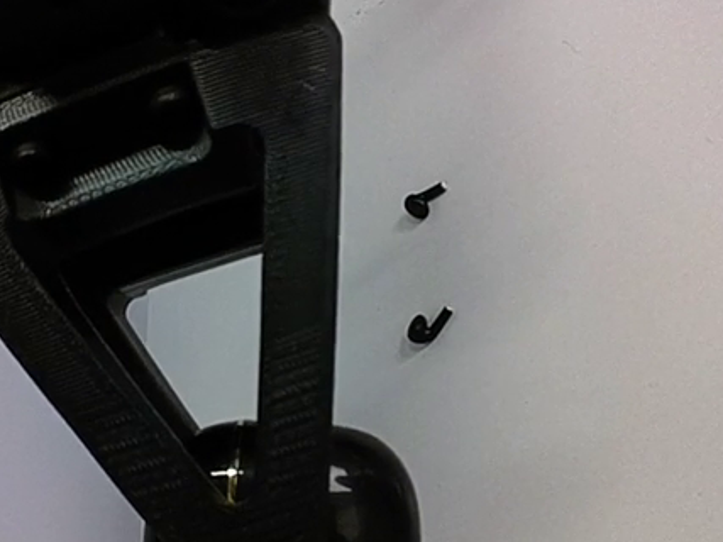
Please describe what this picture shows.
Two small black earbuds lie on a pale surface beside a black gripper structure, with a glossy, dark rounded object partly visible at the bottom.
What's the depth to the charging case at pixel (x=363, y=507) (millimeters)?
The charging case at pixel (x=363, y=507) lies at roughly 80mm from the camera.
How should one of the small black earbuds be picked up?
Grasp it gently by the stem, without squeezing hard.
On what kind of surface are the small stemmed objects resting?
On a plain, pale surface.
